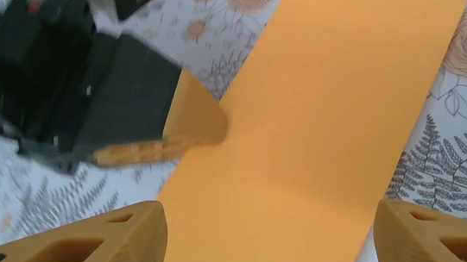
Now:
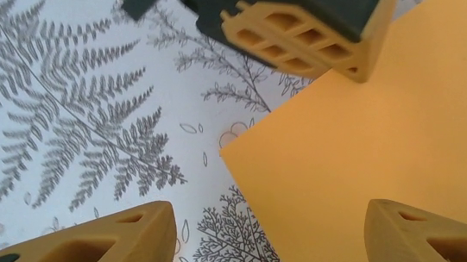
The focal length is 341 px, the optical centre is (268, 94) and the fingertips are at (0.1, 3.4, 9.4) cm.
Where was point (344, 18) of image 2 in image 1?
[143, 138]
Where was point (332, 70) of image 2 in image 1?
[189, 148]
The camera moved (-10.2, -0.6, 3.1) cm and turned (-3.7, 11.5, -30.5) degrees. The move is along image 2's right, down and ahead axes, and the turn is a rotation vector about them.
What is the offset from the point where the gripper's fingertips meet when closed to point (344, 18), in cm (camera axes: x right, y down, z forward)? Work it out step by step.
Match in image 1: (143, 138)
Lens distortion: small
Corrected for the turn = (143, 138) rotated by (3.7, -11.5, 30.5) degrees = (61, 24)
Disparity in x = 61 − 344 = -283 px
Pixels from centre = 61 − 268 = -207 px
Depth = (focal length × move right − pixels from centre × move ahead) / disparity = (341 × (-10.2) − (-207) × 3.1) / (-283) = (-3478.2 − (-641.7)) / (-283) = -2836.5 / (-283) = 10.0 cm
Right of the camera = (x − centre x) × depth / focal length = (344 − 268) × 10.0 / 341 = 2.2 cm
Down from the camera = (y − centre y) × depth / focal length = (18 − 94) × 10.0 / 341 = -2.2 cm
Offset = (right, down, depth) − fingertips = (2.2, -2.2, 10.0) − (0.1, 3.4, 9.4) = (2.1, -5.6, 0.6) cm
Is that point where the fingertips would close? no
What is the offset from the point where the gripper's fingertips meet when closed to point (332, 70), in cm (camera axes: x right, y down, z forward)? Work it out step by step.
Match in image 1: (189, 148)
Lens distortion: small
Corrected for the turn = (189, 148) rotated by (3.7, -11.5, 30.5) degrees = (104, 60)
Disparity in x = 104 − 332 = -228 px
Pixels from centre = 104 − 268 = -164 px
Depth = (focal length × move right − pixels from centre × move ahead) / disparity = (341 × (-10.2) − (-164) × 3.1) / (-228) = (-3478.2 − (-508.4)) / (-228) = -2969.8 / (-228) = 13.0 cm
Right of the camera = (x − centre x) × depth / focal length = (332 − 268) × 13.0 / 341 = 2.4 cm
Down from the camera = (y − centre y) × depth / focal length = (70 − 94) × 13.0 / 341 = -0.9 cm
Offset = (right, down, depth) − fingertips = (2.4, -0.9, 13.0) − (0.1, 3.4, 9.4) = (2.3, -4.3, 3.6) cm
Is that point where the fingertips would close? no
